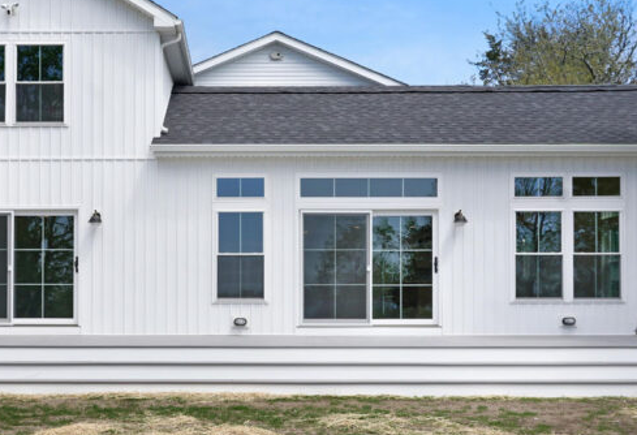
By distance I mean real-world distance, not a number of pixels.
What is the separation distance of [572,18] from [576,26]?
0.54 m

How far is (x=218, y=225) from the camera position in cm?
1227

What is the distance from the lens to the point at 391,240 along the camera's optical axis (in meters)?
12.5

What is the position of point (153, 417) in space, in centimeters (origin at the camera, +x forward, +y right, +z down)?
(850, -166, 198)

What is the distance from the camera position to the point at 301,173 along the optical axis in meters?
12.3

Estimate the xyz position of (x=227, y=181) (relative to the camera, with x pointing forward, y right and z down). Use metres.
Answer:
(12.28, -1.33, -0.52)

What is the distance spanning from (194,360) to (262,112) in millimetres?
4812

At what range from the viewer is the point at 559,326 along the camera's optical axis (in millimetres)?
12658

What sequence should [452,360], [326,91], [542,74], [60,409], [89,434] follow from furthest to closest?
[542,74], [326,91], [452,360], [60,409], [89,434]

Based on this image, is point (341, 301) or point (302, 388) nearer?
point (302, 388)

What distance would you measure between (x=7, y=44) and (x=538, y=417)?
8.74m

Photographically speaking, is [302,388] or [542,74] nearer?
[302,388]

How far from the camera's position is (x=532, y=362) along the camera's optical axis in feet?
35.0

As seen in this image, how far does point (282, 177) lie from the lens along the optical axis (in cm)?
1229

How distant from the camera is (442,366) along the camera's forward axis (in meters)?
10.6

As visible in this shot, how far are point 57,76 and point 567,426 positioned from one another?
8240 mm

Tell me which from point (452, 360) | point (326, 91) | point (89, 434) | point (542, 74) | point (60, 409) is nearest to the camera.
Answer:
point (89, 434)

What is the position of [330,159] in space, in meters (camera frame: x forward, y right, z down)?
(12.32, 0.16, -0.84)

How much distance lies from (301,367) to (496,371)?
7.58ft

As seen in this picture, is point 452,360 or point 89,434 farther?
point 452,360

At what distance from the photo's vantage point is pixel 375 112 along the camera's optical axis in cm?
1387

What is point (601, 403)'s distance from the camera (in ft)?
33.0

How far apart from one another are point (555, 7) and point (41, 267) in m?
29.6
